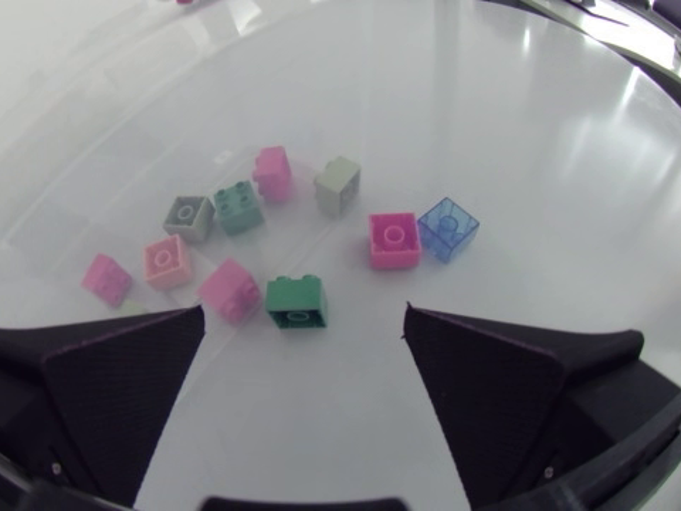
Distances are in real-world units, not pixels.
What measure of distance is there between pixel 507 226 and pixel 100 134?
21.78 inches

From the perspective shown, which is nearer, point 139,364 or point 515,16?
point 139,364

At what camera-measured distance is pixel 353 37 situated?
43.6 cm

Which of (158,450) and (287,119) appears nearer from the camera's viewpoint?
(158,450)

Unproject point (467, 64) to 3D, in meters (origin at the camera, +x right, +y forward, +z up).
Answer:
(0.183, 0.362, 0.255)

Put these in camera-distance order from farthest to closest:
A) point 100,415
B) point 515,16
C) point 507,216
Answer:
1. point 515,16
2. point 507,216
3. point 100,415

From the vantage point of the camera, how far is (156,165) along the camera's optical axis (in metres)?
0.304

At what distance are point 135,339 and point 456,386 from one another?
0.259 feet

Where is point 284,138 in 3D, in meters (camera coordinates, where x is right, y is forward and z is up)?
(-0.054, 0.301, 0.116)

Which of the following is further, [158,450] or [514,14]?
[514,14]

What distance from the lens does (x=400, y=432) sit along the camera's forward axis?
16.1cm

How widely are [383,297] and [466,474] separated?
0.145 metres

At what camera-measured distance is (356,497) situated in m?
0.142

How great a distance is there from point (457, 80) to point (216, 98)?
1.032 ft

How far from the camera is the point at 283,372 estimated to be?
185 millimetres

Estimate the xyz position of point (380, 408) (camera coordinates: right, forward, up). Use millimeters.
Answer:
(25, 170, -87)

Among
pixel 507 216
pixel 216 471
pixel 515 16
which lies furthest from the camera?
pixel 515 16

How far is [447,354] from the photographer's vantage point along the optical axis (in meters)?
0.079

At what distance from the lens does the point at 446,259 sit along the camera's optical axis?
0.674 feet

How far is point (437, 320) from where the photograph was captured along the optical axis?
0.085 meters

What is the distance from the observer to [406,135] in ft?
0.941

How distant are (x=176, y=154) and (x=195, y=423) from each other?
27.9 centimetres

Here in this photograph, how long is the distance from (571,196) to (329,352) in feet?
0.801
